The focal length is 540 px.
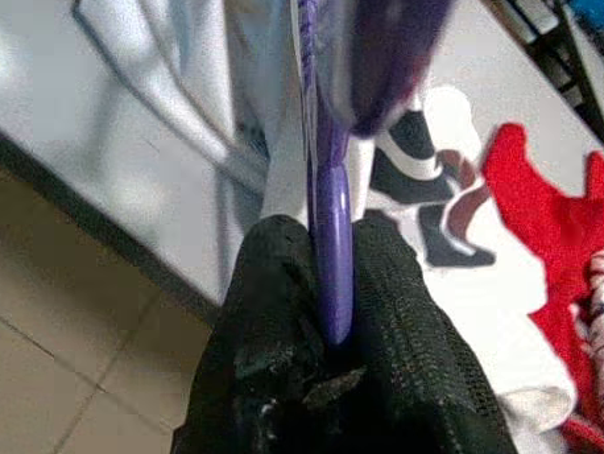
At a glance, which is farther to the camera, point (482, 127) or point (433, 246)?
point (482, 127)

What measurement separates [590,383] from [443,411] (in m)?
0.324

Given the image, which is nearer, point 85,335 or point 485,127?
point 485,127

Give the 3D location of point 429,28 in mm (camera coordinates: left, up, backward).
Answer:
(-14, 21, -56)

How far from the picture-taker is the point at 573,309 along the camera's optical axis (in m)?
0.360

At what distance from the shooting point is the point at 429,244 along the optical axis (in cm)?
24.7

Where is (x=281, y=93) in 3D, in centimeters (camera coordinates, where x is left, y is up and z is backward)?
(0.7, 4.7, -18.5)

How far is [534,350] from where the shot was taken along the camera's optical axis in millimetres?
277

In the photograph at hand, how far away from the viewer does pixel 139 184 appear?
0.566ft

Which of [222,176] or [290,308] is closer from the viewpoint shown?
[290,308]

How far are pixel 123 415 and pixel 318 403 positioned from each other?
33.54 inches

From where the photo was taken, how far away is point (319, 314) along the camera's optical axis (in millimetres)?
69

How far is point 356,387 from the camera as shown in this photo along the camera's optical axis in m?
0.064

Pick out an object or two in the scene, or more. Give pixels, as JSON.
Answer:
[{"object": "hanger", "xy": [319, 151]}]

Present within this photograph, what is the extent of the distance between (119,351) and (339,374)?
2.810 feet

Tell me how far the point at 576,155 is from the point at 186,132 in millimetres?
527

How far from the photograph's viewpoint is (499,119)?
458 millimetres

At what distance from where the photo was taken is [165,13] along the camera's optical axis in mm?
178
